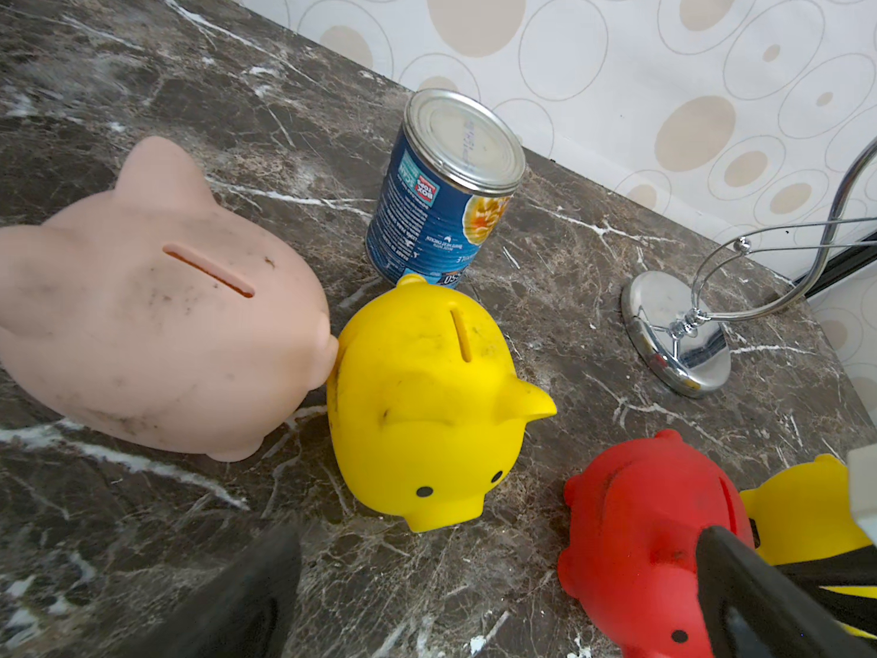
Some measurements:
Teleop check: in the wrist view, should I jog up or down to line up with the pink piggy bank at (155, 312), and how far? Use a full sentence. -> In the tool frame, the up-or-down offset from the tool line to the pink piggy bank at (155, 312) is 0.030 meters up.
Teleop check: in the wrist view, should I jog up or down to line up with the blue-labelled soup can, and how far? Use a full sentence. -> In the tool frame, the up-or-down offset from the tool line to the blue-labelled soup can is 0.061 meters up.
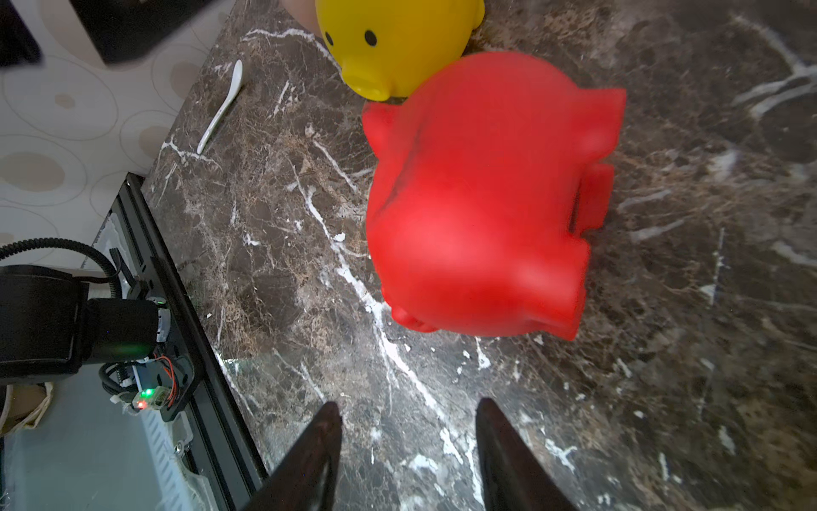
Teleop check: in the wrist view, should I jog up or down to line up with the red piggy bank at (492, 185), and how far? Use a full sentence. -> In the tool frame, the up-or-down offset from the tool line to the red piggy bank at (492, 185) is 0.066 meters up.
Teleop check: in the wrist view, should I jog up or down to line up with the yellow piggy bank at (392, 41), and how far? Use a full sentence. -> In the tool frame, the up-or-down offset from the tool line to the yellow piggy bank at (392, 41) is 0.116 meters up.
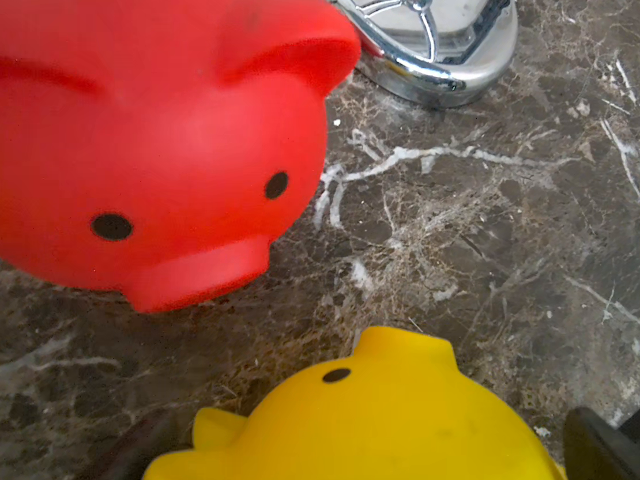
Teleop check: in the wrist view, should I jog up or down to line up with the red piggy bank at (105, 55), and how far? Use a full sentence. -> In the tool frame, the up-or-down offset from the tool line to the red piggy bank is 0.080 meters up.
